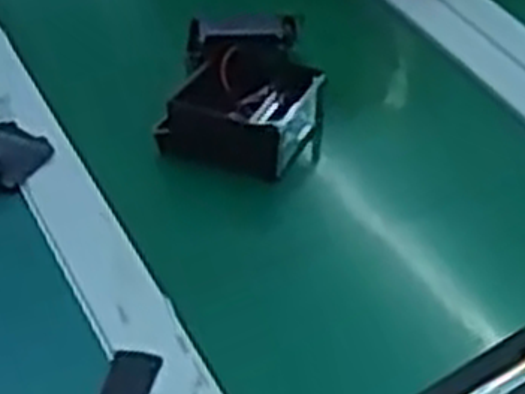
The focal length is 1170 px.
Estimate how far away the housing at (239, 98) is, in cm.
80.3
